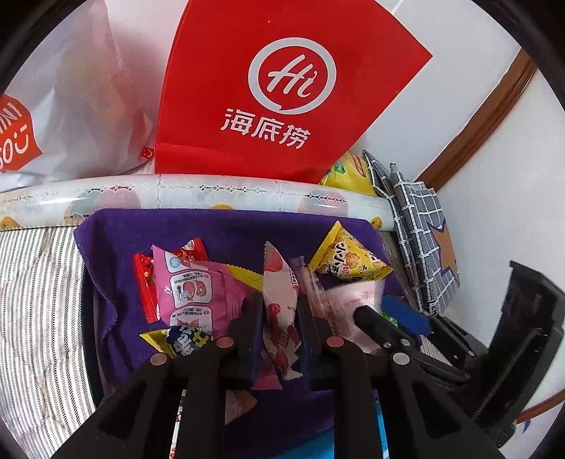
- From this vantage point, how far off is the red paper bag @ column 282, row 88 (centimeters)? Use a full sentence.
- In this image, the depth of the red paper bag @ column 282, row 88 is roughly 16.4 centimeters.
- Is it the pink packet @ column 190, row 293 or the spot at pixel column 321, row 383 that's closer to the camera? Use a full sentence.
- Of the pink packet @ column 190, row 293 and the spot at pixel column 321, row 383, nearest the camera position is the spot at pixel column 321, row 383.
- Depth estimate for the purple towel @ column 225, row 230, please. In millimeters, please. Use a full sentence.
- The purple towel @ column 225, row 230 is at a depth of 202 millimeters.
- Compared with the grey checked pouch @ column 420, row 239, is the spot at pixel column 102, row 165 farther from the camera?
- No.
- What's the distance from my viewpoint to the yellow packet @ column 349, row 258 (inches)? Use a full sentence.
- The yellow packet @ column 349, row 258 appears at a camera distance of 8.9 inches.
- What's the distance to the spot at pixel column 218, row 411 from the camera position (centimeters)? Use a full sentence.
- Measured from the camera, the spot at pixel column 218, row 411 is 4.6 centimeters away.
